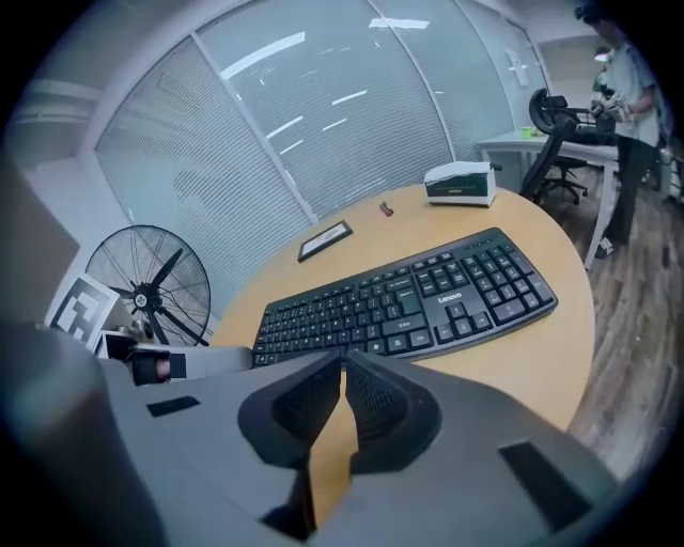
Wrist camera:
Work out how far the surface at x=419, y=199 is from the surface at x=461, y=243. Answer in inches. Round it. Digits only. 13
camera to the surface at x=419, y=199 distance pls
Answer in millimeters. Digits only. 457
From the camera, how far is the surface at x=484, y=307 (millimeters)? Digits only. 128
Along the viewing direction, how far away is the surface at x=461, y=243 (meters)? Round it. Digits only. 0.20
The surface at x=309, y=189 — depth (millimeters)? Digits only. 811
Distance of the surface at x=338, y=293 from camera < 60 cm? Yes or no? yes
